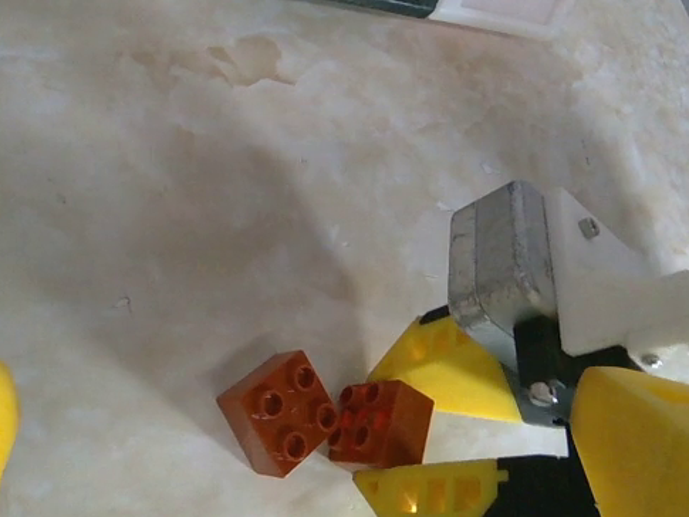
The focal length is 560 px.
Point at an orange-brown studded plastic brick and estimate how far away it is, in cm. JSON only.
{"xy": [279, 411], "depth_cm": 18.9}
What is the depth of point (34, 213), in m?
0.19
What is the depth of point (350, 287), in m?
0.25
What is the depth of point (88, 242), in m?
0.20
